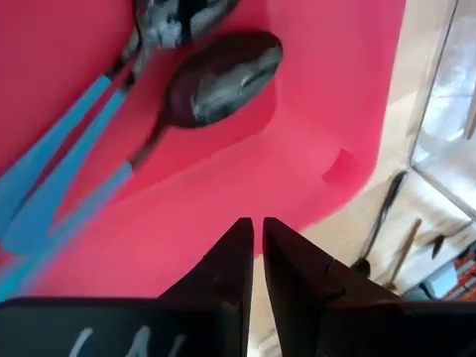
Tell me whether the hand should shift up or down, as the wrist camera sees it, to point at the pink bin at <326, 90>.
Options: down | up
up

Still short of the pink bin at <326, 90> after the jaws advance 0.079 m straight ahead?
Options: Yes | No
No

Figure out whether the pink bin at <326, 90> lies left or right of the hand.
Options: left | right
right

